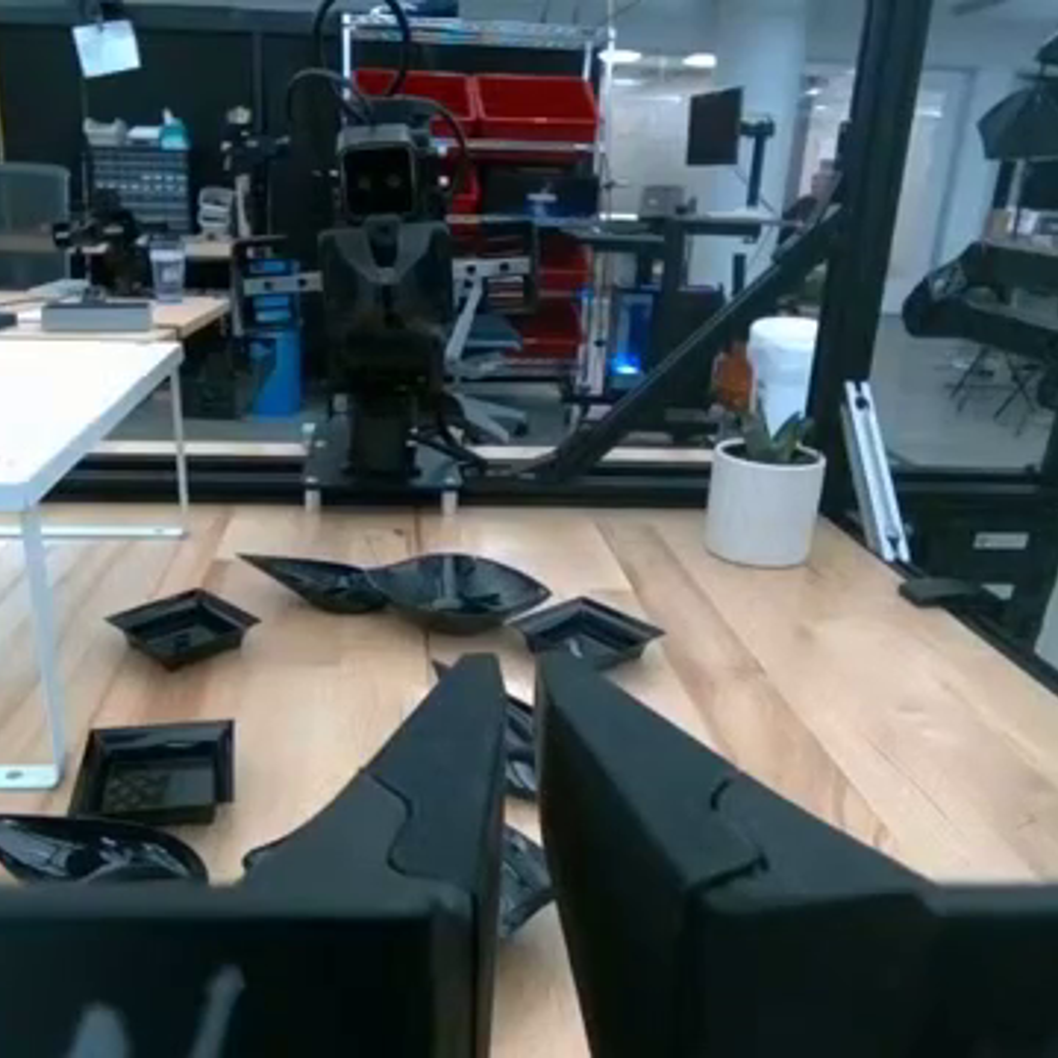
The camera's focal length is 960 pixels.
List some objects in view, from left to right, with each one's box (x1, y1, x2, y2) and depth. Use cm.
black square dish: [68, 720, 232, 826], 39.3 cm
black square dish: [106, 588, 259, 670], 53.9 cm
black leaf-shaped dish: [238, 553, 385, 614], 58.2 cm
black leaf-shaped dish: [367, 553, 550, 635], 57.0 cm
red storage bin: [473, 73, 597, 144], 347.5 cm
black monitor: [685, 85, 744, 168], 321.8 cm
potted plant: [705, 397, 826, 567], 65.6 cm

